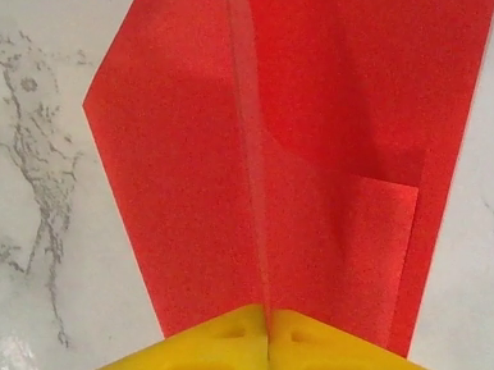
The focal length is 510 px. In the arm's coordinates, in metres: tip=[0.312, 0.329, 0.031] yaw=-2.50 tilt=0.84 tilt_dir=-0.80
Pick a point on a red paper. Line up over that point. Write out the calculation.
Red paper: at (306, 60)
Going straight down, the gripper lands at: (281, 338)
Gap right in the image: about 0.008 m
Gap up in the image: about 0.065 m
Image right, in the arm's axes = (cos(yaw), sin(yaw)) = (cos(-2.50), sin(-2.50)) = (-0.801, -0.598)
Image up, in the arm's axes = (-sin(yaw), cos(yaw)) = (0.598, -0.801)
Move = gap right * image right + gap up * image up = 0.008 * (-0.801, -0.598) + 0.065 * (0.598, -0.801) = (0.032, -0.057) m
Target = tip + move = (0.312, 0.329) + (0.032, -0.057) = (0.344, 0.272) m
Length of the move = sqrt(0.032^2 + (-0.057)^2) = 0.065 m
Lined up to begin with (within 0.02 m)? 0.065 >= 0.02, so no
